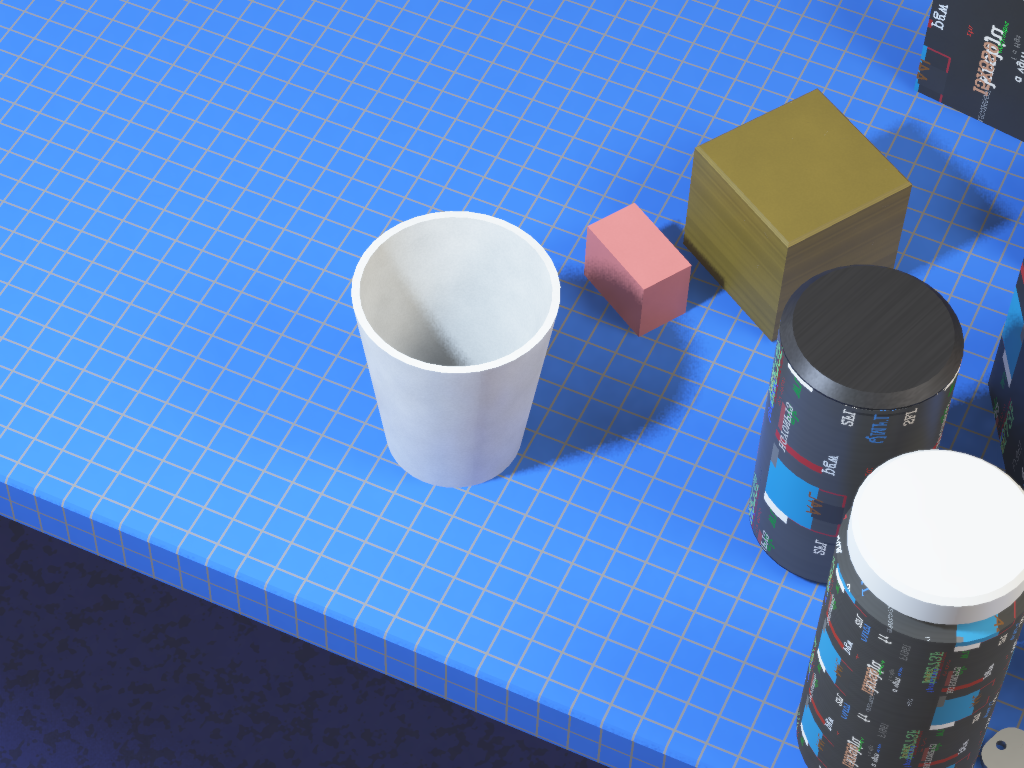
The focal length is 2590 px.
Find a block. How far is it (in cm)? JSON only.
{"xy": [637, 269], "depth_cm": 105.6}
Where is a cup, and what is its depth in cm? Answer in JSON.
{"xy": [456, 319], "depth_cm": 103.1}
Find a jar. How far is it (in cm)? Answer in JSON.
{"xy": [916, 617], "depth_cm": 83.8}
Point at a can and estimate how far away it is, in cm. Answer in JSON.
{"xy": [847, 402], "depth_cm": 90.8}
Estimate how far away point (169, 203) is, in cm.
111.2
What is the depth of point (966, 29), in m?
1.119
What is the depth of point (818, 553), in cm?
98.3
